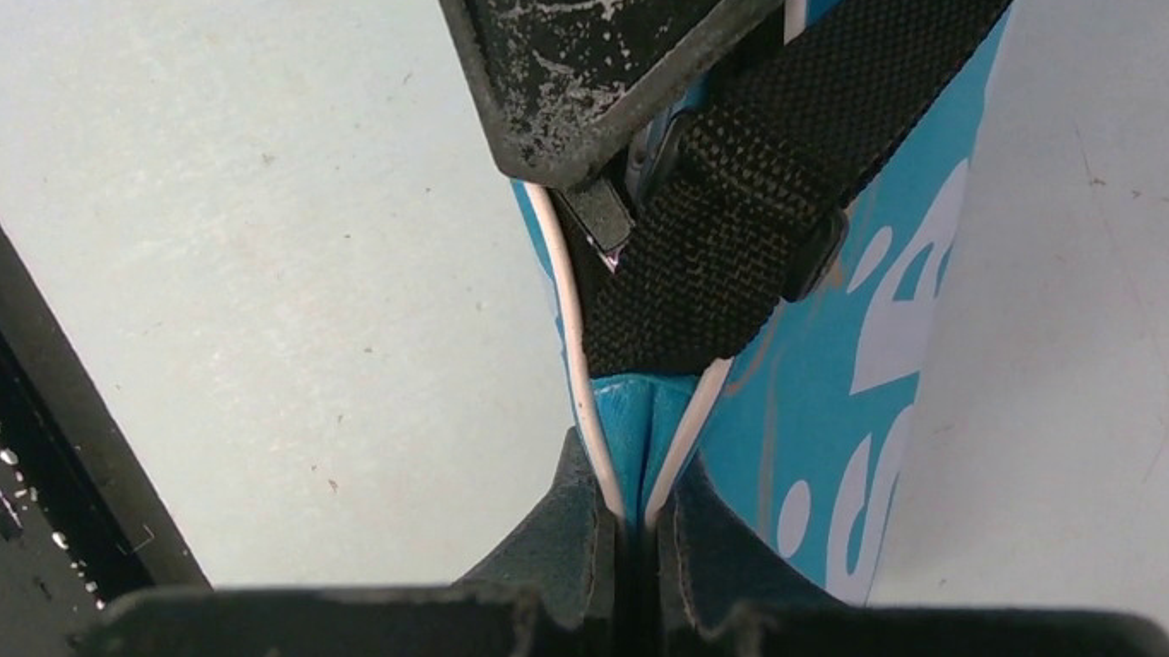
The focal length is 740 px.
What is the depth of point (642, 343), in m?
0.100
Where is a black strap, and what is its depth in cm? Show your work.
Position in the image: (803, 129)
Edge pixels: (705, 106), (838, 208)
Apparent size = √((838 − 705)² + (208 − 106)²) = 168 px
Actual size ≈ 2.0 cm
Distance from the camera = focal length × actual size / apparent size = 740 × 2.0 / 168 = 8.8 cm
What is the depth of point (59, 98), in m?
0.245
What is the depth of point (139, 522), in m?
0.271
